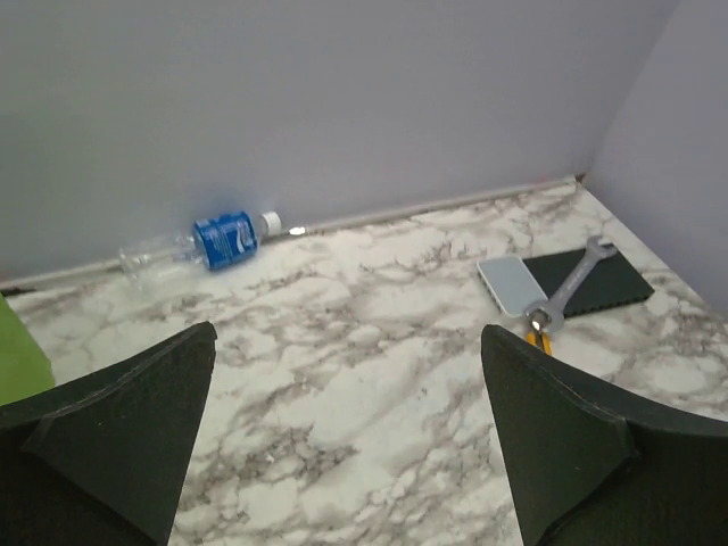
1. Which is farther out, pixel x=74, y=485 or pixel x=18, y=259?
A: pixel x=18, y=259
B: pixel x=74, y=485
A
2. Nearer to camera: pixel x=495, y=156, or pixel x=364, y=316?
A: pixel x=364, y=316
B: pixel x=495, y=156
A
3. Between pixel x=387, y=257 and pixel x=648, y=490, which is at greater depth?
A: pixel x=387, y=257
B: pixel x=648, y=490
A
4. need distance pixel x=18, y=259 to pixel x=364, y=316
A: 45.0 centimetres
B: 25.1 centimetres
A
5. Tell me how far it is between pixel x=74, y=485 and pixel x=439, y=159.
A: 67.7 centimetres
B: 39.5 centimetres
C: 23.1 centimetres
A
